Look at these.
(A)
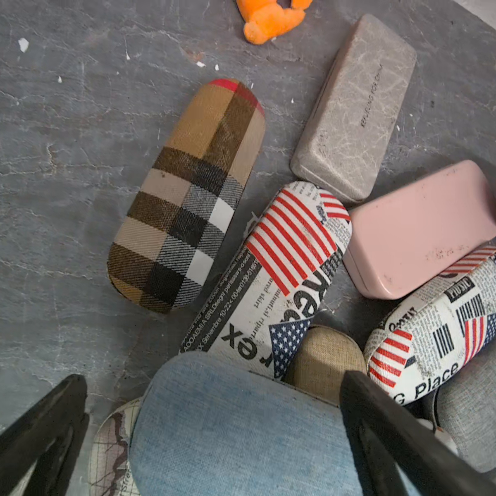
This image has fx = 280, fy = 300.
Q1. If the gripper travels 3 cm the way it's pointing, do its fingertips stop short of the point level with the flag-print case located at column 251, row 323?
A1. yes

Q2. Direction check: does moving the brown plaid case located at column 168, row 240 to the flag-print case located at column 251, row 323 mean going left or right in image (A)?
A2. right

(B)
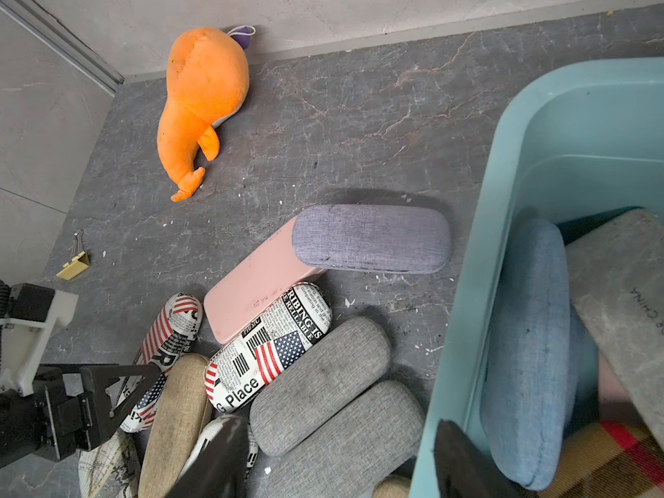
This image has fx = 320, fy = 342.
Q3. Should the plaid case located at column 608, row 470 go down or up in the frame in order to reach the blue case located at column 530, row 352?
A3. up

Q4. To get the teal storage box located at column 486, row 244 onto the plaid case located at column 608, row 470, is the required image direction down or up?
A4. down

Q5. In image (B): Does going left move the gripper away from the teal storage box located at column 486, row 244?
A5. yes

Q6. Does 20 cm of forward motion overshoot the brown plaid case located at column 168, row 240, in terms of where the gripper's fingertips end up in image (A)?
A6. yes

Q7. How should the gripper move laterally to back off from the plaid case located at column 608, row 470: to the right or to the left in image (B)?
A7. left

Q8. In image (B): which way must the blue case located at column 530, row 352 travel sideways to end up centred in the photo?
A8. left

